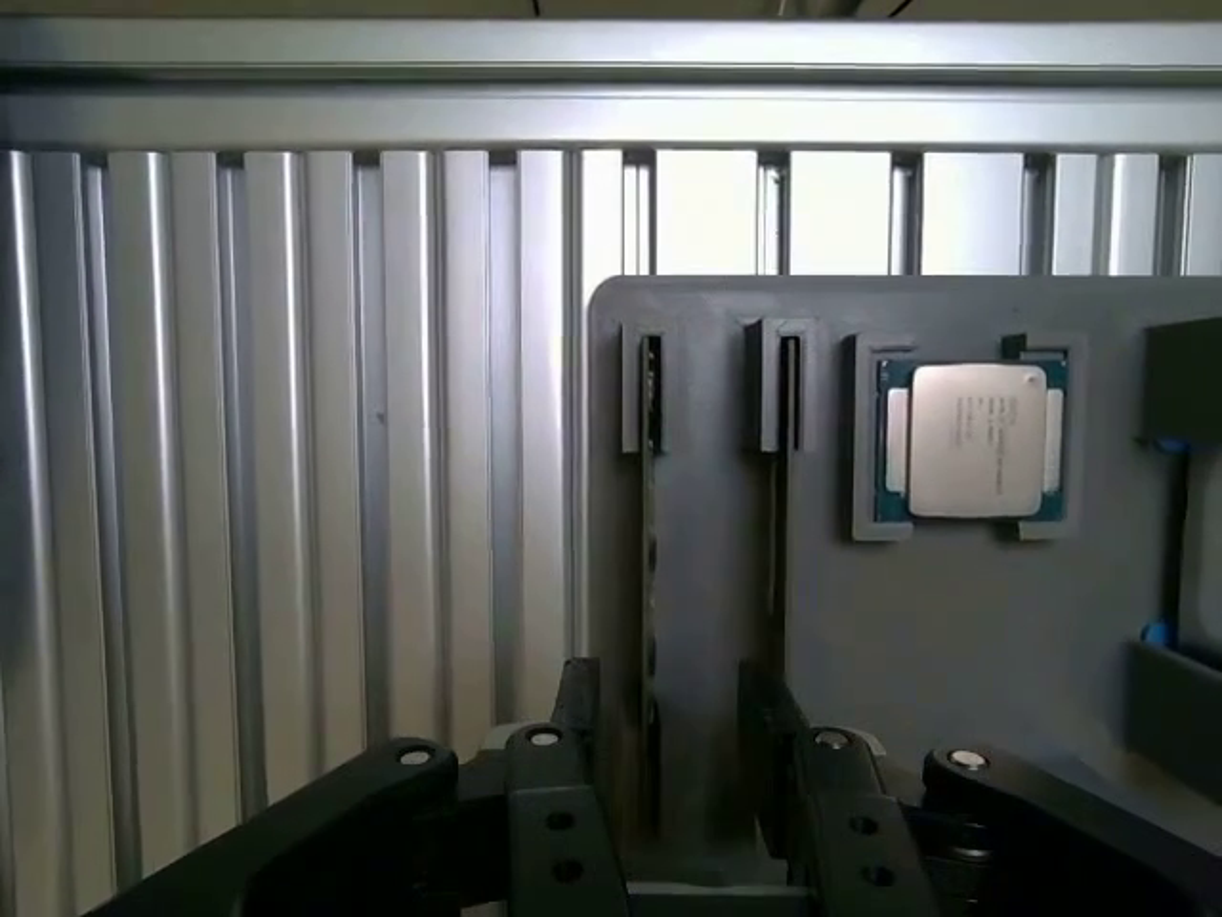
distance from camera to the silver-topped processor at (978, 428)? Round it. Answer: 21cm
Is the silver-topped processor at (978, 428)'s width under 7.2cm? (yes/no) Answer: yes
